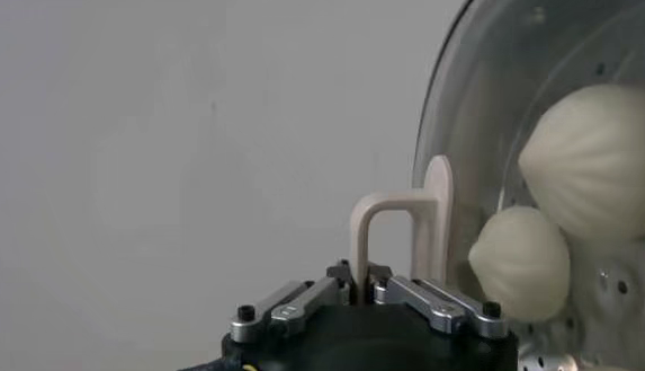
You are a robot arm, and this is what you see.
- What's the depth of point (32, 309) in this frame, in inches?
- 20.2 inches
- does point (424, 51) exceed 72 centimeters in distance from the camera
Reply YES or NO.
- NO
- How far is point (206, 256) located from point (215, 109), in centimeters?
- 19.4 centimeters
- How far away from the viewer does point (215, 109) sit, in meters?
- 0.487 meters
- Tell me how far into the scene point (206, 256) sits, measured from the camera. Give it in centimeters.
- 50.2 centimeters
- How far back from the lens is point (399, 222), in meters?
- 0.492 meters
